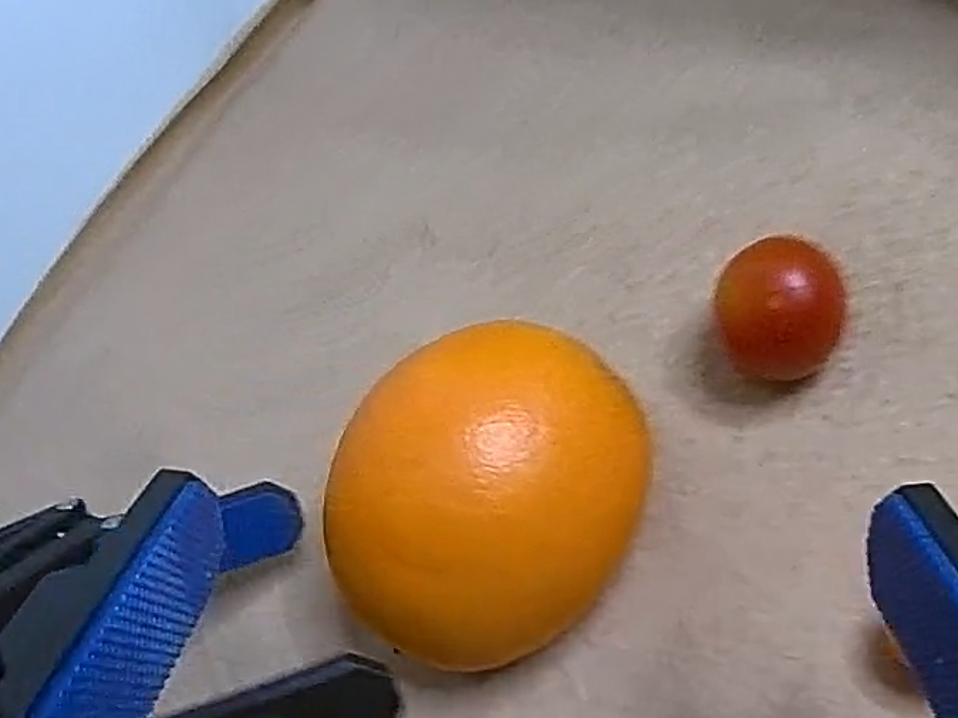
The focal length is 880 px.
Suppose a pointer is wrongly resting on the tomato at <779, 303> instead of the large orange at <486, 489>. To fix it, should it slide left or right in the picture? -> left
Would pushing the large orange at <486, 489> to the left, as seen from the camera, move it toward the tomato at <779, 303>? -> no
Would a sleeve tailored to the large orange at <486, 489> be too loose on the tomato at <779, 303>? -> yes
Would a computed width ratio of the large orange at <486, 489> over the tomato at <779, 303> above one be a mistake? -> no
